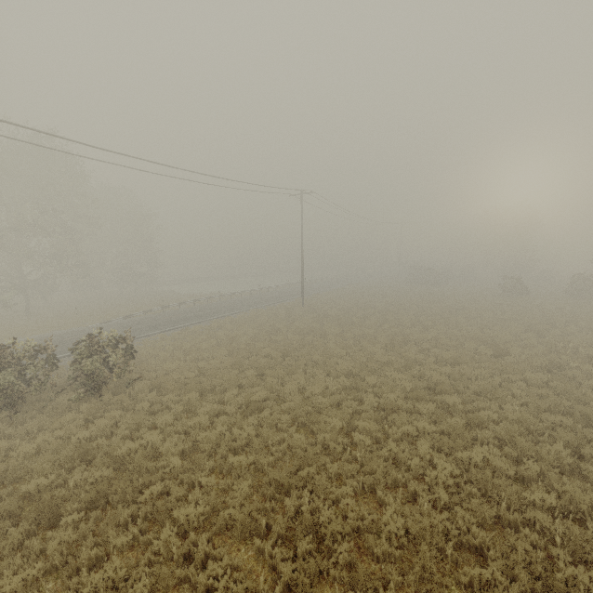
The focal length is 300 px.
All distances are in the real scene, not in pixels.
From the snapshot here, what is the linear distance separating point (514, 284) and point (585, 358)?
916 inches

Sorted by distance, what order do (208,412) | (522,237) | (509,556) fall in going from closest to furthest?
(509,556) < (208,412) < (522,237)

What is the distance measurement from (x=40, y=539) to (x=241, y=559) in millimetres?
4203

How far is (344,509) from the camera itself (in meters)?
6.97

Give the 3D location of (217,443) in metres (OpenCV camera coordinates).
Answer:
(-2.50, 4.66, 9.38)

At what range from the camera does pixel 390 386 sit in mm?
12564

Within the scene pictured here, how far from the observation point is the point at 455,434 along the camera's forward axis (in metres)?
9.18

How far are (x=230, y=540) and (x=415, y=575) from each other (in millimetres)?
3670

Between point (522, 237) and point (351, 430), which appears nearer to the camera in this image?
point (351, 430)

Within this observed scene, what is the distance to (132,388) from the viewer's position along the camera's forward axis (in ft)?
44.4

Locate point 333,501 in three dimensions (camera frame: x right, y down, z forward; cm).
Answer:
(87, 488, 706)

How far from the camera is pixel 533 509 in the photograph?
6.64m

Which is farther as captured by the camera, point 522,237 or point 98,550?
point 522,237

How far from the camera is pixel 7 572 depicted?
5451 millimetres

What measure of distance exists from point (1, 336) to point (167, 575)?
27030 millimetres

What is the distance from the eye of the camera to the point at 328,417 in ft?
34.6

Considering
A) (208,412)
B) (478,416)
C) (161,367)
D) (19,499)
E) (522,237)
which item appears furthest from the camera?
(522,237)

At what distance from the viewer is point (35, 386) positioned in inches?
472

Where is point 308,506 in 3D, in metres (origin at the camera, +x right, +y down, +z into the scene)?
(0.27, 4.76, 6.74)

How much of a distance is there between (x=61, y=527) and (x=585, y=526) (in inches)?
447

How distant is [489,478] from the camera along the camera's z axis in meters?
7.07

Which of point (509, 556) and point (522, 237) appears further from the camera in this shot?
point (522, 237)
